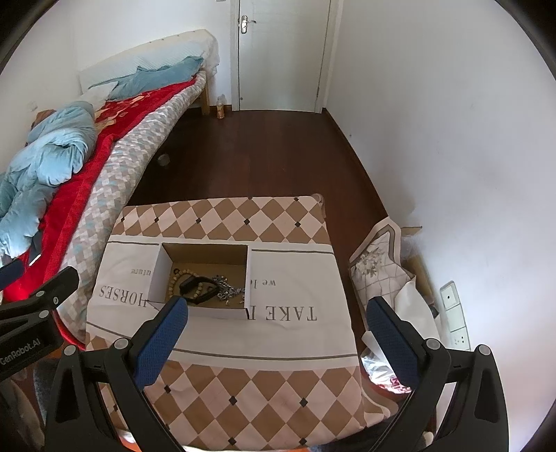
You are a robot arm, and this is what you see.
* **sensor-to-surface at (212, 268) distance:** 43.1cm.
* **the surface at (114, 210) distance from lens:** 54.1cm.
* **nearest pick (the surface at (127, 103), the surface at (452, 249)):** The surface at (452, 249).
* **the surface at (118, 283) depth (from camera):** 38.4cm.
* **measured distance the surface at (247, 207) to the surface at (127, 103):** 146.8cm.
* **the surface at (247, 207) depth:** 53.7cm.
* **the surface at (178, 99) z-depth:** 103.4cm.
